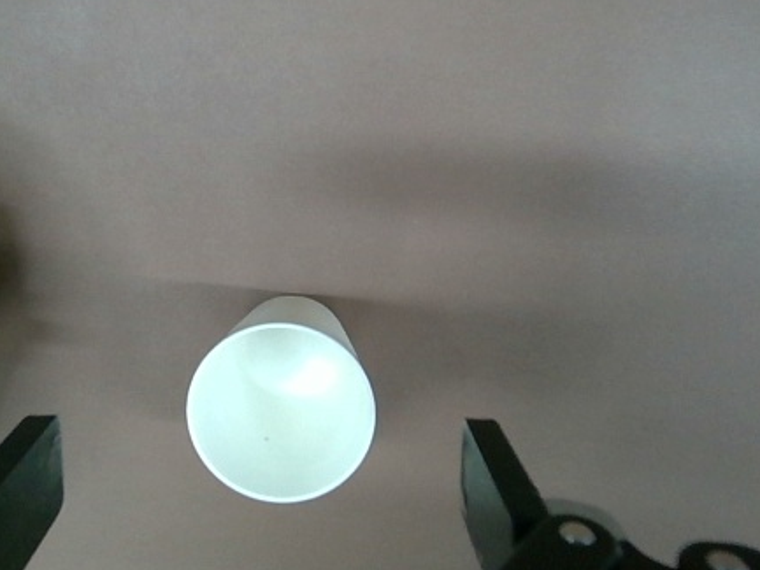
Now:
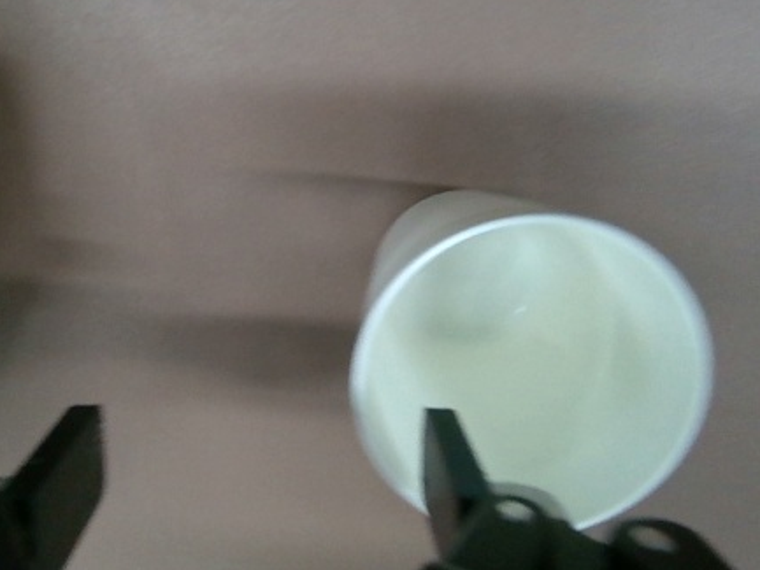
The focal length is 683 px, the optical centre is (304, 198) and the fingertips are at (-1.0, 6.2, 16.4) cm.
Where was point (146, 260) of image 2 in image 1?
[93, 334]
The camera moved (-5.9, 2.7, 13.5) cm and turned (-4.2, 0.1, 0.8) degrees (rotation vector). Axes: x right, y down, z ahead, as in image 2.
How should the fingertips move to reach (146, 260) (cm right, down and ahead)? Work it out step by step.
Same point in image 1: (93, 334)
Lens distortion: small
Without the rotation = (93, 334) rotated by (4.2, -0.1, -0.8) degrees = (96, 286)
Parallax in x = 96 - 146 = -50 px
Pixels from centre = 96 - 304 = -208 px
Depth = (focal length * move right - pixels from centre * move ahead) / parallax = (683 * (-5.9) - (-208) * 13.5) / (-50) = (-4029.7 - (-2808)) / (-50) = -1221.7 / (-50) = 24.4 cm
Right of the camera = (x - centre x) * depth / focal length = (146 - 304) * 24.4 / 683 = -5.6 cm
Down from the camera = (y - centre y) * depth / focal length = (260 - 198) * 24.4 / 683 = 2.2 cm
Offset = (right, down, depth) - fingertips = (-5.6, 2.2, 24.4) - (-1.0, 6.2, 16.4) = (-4.6, -4.0, 8.0) cm
Is that point where the fingertips would close? no
